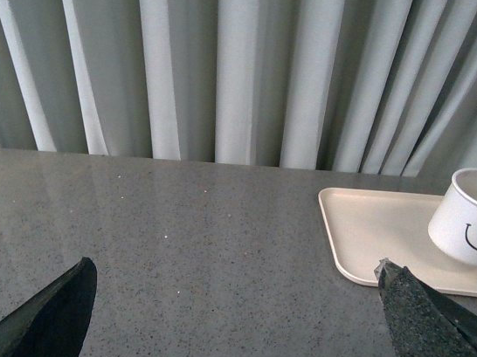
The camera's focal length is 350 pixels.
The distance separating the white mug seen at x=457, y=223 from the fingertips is 39.5 centimeters.
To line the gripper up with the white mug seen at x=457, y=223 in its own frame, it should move 27.6 centimeters right and 14.7 centimeters down.
